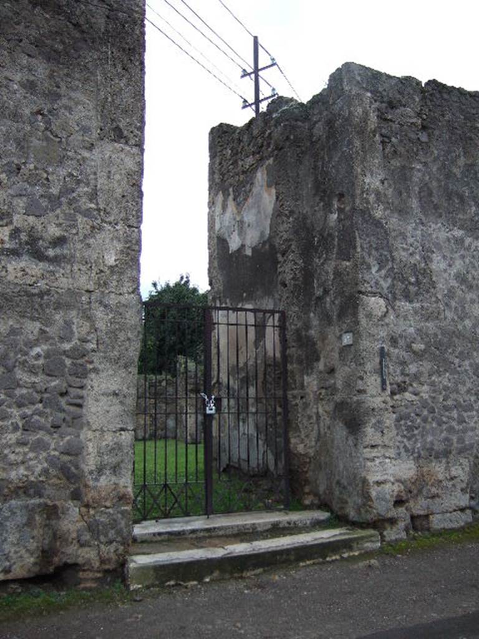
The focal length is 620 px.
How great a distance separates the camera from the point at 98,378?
511 centimetres

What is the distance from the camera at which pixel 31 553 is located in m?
4.60

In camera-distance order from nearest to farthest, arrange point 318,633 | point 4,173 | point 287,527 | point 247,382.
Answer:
point 318,633
point 4,173
point 287,527
point 247,382

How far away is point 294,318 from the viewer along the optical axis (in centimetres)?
733

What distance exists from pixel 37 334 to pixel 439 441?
4398 millimetres

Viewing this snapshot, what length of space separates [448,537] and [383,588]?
1.82 meters

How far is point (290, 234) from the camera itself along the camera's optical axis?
751 cm

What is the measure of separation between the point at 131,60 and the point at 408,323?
12.8 feet

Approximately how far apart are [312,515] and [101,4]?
534cm

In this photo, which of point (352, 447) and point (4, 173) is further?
point (352, 447)

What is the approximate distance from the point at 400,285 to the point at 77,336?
3.59 meters

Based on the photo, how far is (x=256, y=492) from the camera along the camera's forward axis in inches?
294

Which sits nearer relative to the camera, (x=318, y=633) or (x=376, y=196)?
(x=318, y=633)

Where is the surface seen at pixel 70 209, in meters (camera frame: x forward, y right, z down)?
(5.21, -1.43, -0.93)

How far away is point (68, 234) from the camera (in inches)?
204

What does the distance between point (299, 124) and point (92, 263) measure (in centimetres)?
367

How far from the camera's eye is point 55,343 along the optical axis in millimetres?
5008

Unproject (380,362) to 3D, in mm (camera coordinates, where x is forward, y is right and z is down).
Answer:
(6457, 1476, 453)

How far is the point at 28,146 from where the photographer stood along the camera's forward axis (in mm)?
5102

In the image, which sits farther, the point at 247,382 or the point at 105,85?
the point at 247,382

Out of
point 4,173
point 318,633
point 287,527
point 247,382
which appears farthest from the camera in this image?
point 247,382

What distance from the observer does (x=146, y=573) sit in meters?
4.84

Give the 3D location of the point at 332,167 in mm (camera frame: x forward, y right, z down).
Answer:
(6984, 1053, -1716)
